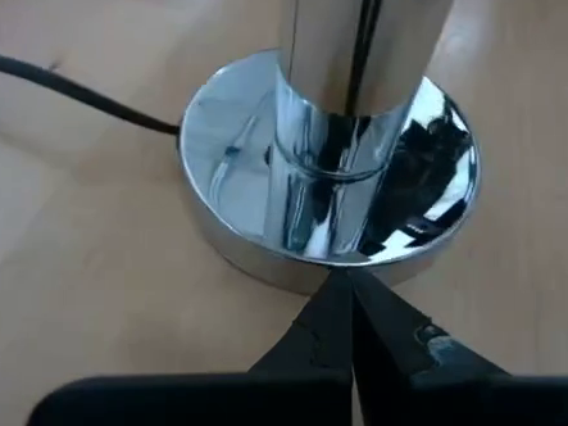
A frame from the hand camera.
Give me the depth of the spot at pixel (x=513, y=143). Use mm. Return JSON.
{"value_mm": 173}
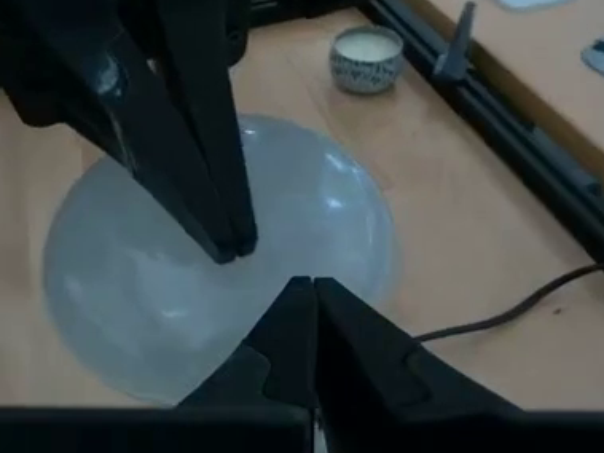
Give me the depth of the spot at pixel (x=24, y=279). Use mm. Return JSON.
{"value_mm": 322}
